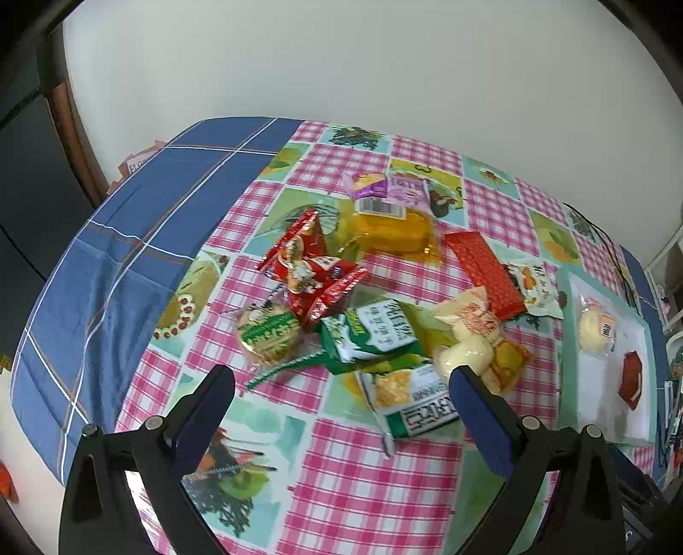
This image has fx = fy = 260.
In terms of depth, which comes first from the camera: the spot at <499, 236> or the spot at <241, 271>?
spot at <241, 271>
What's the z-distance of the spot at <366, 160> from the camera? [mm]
355
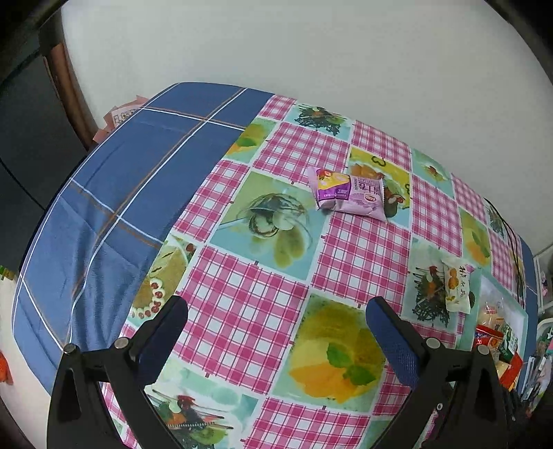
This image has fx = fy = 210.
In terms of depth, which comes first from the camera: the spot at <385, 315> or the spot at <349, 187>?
spot at <385, 315>
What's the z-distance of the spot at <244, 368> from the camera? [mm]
176
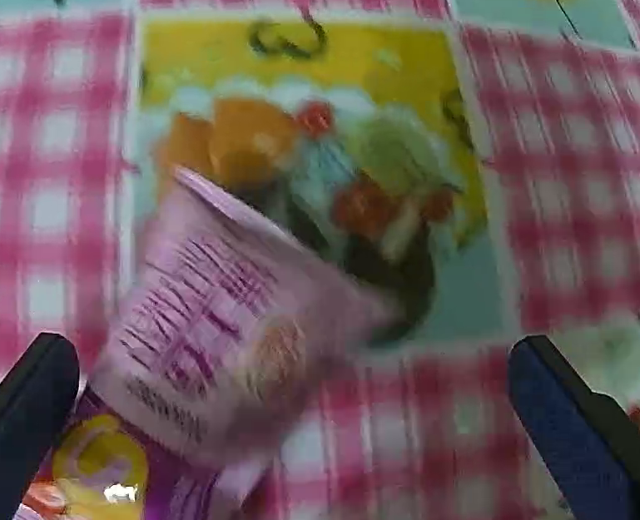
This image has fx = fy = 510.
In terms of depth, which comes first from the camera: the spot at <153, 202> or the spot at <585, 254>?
spot at <153, 202>
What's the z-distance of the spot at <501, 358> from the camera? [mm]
156
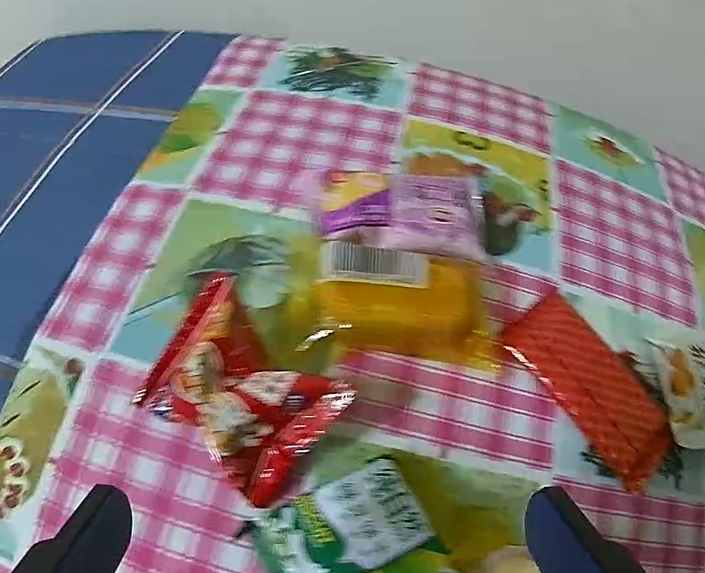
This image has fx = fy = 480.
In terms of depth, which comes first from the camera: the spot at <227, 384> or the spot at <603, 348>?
spot at <227, 384>
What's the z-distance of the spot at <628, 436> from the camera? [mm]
221
